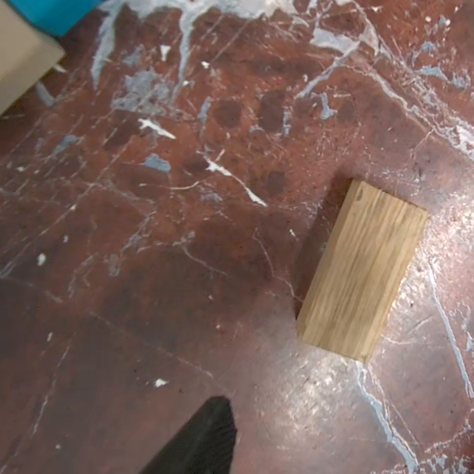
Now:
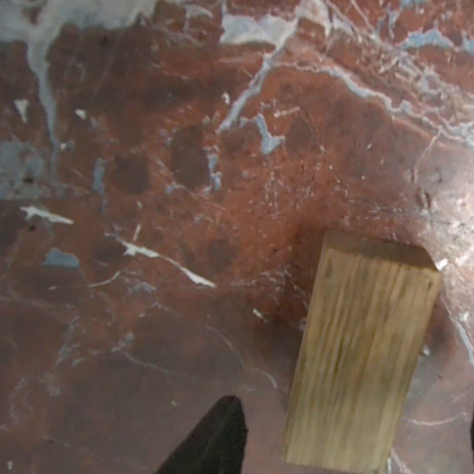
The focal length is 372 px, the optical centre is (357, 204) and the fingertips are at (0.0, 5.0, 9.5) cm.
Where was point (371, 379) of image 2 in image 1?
[373, 280]
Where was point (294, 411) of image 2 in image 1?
[315, 299]
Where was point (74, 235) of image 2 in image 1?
[173, 147]
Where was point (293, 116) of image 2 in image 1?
[345, 99]
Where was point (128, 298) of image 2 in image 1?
[199, 204]
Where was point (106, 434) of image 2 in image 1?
[146, 318]
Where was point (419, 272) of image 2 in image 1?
[415, 208]
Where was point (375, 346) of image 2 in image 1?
[380, 256]
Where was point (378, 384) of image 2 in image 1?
[377, 285]
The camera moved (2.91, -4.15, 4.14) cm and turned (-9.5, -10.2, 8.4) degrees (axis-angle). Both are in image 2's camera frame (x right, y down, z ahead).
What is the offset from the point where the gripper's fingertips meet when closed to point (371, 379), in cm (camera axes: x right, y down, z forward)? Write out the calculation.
Same point in image 1: (373, 280)
Lens distortion: small
With the camera's turn undone = (373, 280) rotated by (9.5, 10.2, -8.4) degrees = (446, 210)
Disparity in y = 210 - 379 = -169 px
Pixels from centre = 210 - 204 = 6 px
Depth = (focal length * move down - pixels from centre * move ahead) / disparity = (372 * (-4.15) - 6 * 4.14) / (-169) = (-1543.8 - 24.84) / (-169) = -1568.64 / (-169) = 9.3 cm
Right of the camera ~ 0.4 cm
Down from the camera ~ 4.1 cm
From the fingertips = (right, down, depth) - fingertips = (0.4, 4.1, 9.3) - (0.0, 5.0, 9.5) = (0.4, -0.9, -0.2) cm
Between the fingers? maybe
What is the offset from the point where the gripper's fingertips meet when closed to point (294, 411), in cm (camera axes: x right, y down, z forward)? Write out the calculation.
Same point in image 1: (315, 299)
Lens distortion: small
With the camera's turn undone = (315, 299) rotated by (9.5, 10.2, -8.4) degrees = (391, 236)
Disparity in y = 236 - 411 = -175 px
Pixels from centre = 236 - 204 = 32 px
Depth = (focal length * move down - pixels from centre * move ahead) / disparity = (372 * (-4.15) - 32 * 4.14) / (-175) = (-1543.8 - 132.48) / (-175) = -1676.28 / (-175) = 9.6 cm
Right of the camera ~ -1.6 cm
Down from the camera ~ 5.0 cm
From the fingertips = (right, down, depth) - fingertips = (-1.6, 5.0, 9.6) - (0.0, 5.0, 9.5) = (-1.6, 0.0, 0.1) cm
Between the fingers? yes
